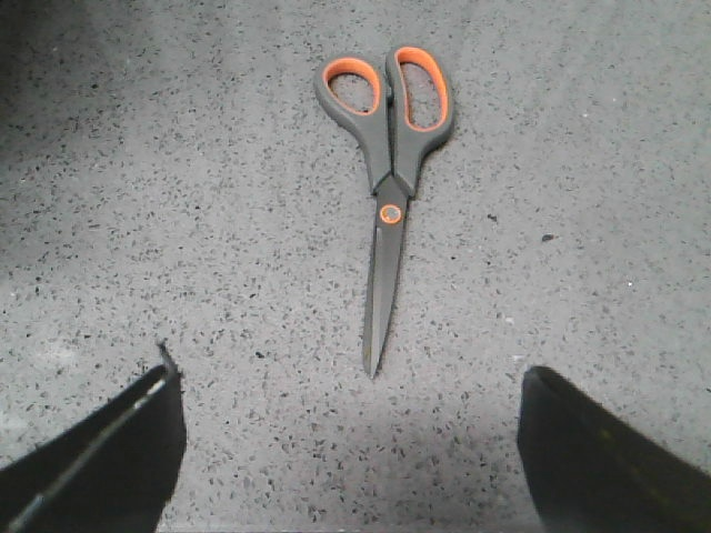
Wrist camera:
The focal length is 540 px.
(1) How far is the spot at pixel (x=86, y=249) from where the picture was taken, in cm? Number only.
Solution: 25.2
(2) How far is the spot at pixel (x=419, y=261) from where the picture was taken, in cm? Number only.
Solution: 26.6
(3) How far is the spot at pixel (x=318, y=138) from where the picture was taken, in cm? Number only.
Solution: 29.6
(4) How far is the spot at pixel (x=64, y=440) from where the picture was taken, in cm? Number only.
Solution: 7.9
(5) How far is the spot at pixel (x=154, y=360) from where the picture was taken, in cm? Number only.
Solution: 23.1
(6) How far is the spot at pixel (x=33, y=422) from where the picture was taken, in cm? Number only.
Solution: 21.6
